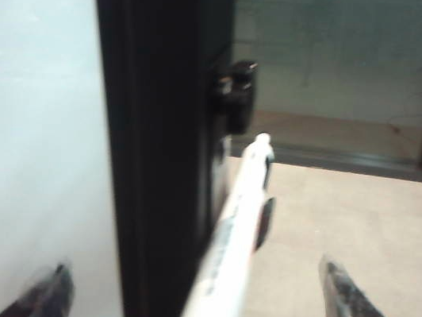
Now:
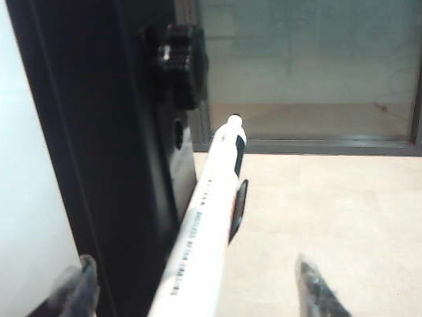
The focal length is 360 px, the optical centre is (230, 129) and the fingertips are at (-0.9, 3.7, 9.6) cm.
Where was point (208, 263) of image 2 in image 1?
[235, 271]
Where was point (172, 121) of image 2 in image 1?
[218, 140]
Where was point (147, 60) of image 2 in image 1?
[210, 91]
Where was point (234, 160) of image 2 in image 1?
[262, 179]
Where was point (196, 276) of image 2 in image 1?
[225, 282]
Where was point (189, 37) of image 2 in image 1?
[247, 75]
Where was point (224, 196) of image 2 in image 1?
[251, 212]
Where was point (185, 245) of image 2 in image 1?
[217, 254]
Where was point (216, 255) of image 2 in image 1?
[242, 265]
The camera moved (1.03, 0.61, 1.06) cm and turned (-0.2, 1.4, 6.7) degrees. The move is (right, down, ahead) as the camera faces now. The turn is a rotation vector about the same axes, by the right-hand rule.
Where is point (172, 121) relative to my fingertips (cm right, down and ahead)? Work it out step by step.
Match in image 1: (218, 140)
Lens distortion: small
Corrected for the turn = (218, 140) rotated by (0.2, -1.4, -6.7) degrees = (211, 141)
Shift in x = 211 − 172 = 39 px
Pixels from centre = 211 − 230 = -19 px
Depth = (focal length × move right − pixels from centre × move ahead) ÷ shift = (360 × 1.03 − (-19) × 1.06) ÷ 39 = (370.8 − (-20.14)) ÷ 39 = 390.94 ÷ 39 = 10.0 cm
Right of the camera = (x − centre x) × depth ÷ focal length = (172 − 230) × 10.0 ÷ 360 = -1.6 cm
Down from the camera = (y − centre y) × depth ÷ focal length = (121 − 129) × 10.0 ÷ 360 = -0.2 cm
Offset = (right, down, depth) − fingertips = (-1.6, -0.2, 10.0) − (-0.9, 3.7, 9.6) = (-0.7, -3.9, 0.4) cm
Between the fingers? no
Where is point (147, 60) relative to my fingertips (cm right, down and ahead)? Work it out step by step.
Match in image 1: (210, 91)
Lens distortion: small
Corrected for the turn = (210, 91) rotated by (0.2, -1.4, -6.7) degrees = (197, 93)
Shift in x = 197 − 147 = 50 px
Pixels from centre = 197 − 230 = -33 px
Depth = (focal length × move right − pixels from centre × move ahead) ÷ shift = (360 × 1.03 − (-33) × 1.06) ÷ 50 = (370.8 − (-34.98)) ÷ 50 = 405.78 ÷ 50 = 8.1 cm
Right of the camera = (x − centre x) × depth ÷ focal length = (147 − 230) × 8.1 ÷ 360 = -1.9 cm
Down from the camera = (y − centre y) × depth ÷ focal length = (60 − 129) × 8.1 ÷ 360 = -1.6 cm
Offset = (right, down, depth) − fingertips = (-1.9, -1.6, 8.1) − (-0.9, 3.7, 9.6) = (-1.0, -5.3, -1.5) cm
Between the fingers? no
